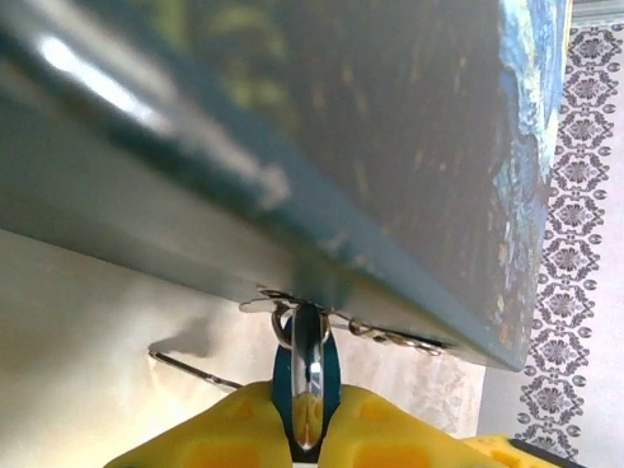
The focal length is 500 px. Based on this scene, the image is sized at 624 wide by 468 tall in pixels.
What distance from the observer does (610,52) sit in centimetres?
68.7

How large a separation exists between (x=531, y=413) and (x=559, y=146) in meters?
0.356

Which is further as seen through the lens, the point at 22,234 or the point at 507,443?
the point at 507,443

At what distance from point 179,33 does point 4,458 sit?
9.1 centimetres

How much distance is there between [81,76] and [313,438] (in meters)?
0.062

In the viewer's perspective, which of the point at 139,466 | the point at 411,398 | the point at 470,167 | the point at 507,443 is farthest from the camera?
the point at 411,398

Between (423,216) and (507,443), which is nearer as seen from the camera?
(423,216)

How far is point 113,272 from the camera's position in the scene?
0.354 ft

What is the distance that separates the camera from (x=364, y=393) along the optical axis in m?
0.088

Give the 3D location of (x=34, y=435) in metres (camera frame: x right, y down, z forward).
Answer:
(-0.054, 0.039, 0.095)

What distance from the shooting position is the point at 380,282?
6.2cm

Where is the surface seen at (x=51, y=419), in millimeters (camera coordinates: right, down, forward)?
(-52, 37, 98)

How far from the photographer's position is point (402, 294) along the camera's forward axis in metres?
0.067

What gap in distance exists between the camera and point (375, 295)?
2.61 inches

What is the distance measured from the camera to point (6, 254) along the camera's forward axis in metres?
0.087

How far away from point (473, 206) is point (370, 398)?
0.124 feet

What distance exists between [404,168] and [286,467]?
0.042 metres

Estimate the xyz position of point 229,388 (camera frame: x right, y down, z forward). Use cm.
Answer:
(-2.5, 4.6, 14.9)

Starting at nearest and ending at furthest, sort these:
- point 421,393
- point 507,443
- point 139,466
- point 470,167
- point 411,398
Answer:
point 139,466 → point 470,167 → point 507,443 → point 411,398 → point 421,393

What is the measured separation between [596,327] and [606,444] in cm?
13.6

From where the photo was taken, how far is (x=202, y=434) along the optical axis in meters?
0.073

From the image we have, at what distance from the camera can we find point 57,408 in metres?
0.098
